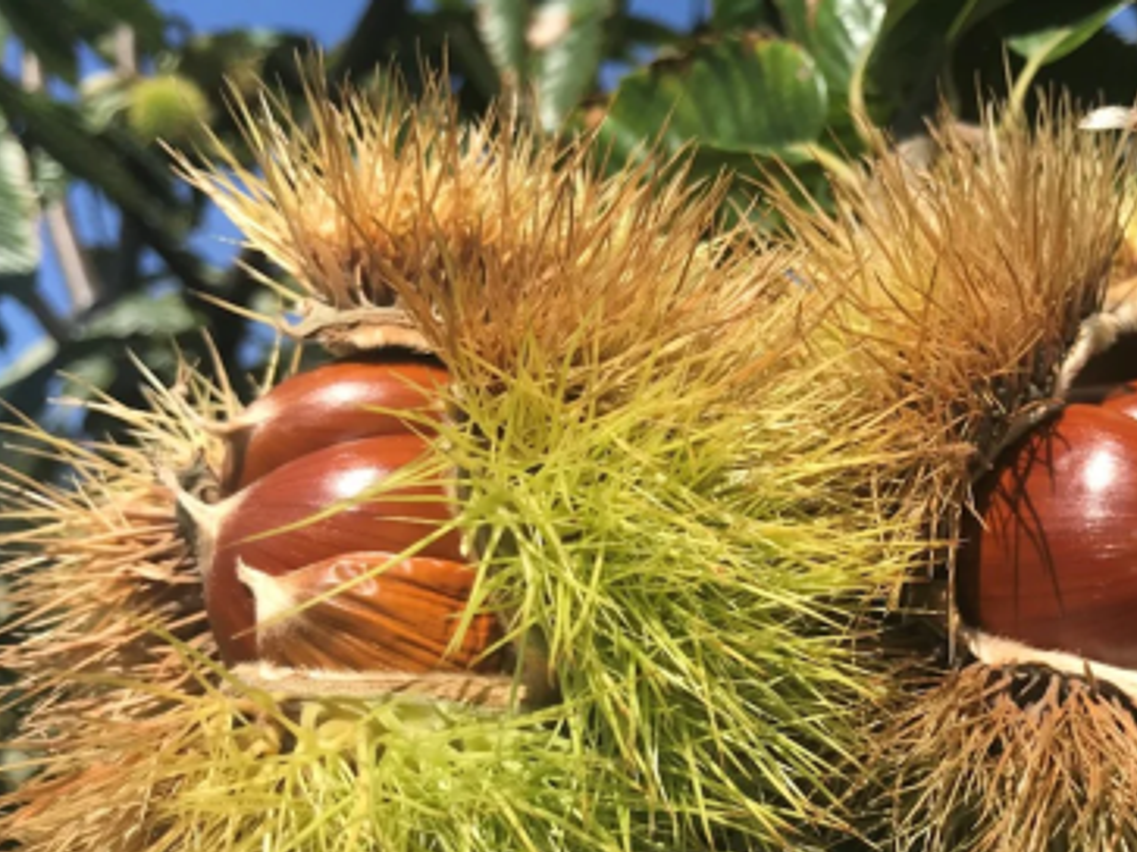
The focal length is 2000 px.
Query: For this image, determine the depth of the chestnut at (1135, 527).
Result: 18.9 cm
